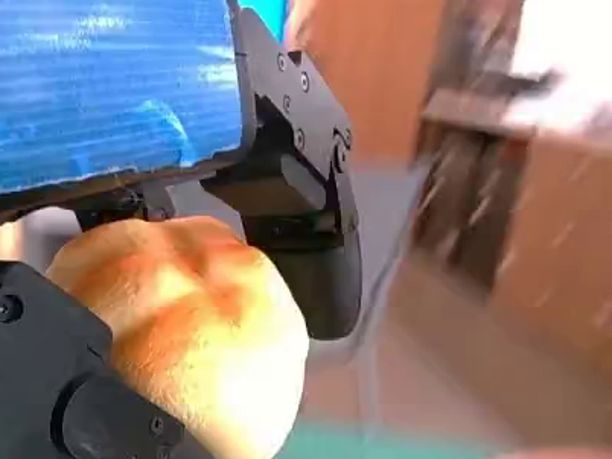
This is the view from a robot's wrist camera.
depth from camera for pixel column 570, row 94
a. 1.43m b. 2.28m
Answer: b. 2.28m
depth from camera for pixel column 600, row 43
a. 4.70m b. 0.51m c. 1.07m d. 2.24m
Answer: d. 2.24m
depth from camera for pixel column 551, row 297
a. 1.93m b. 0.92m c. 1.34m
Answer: a. 1.93m
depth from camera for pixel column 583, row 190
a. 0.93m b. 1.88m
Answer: b. 1.88m
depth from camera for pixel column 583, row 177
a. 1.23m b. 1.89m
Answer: b. 1.89m
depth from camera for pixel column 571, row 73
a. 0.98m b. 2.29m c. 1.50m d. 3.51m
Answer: b. 2.29m
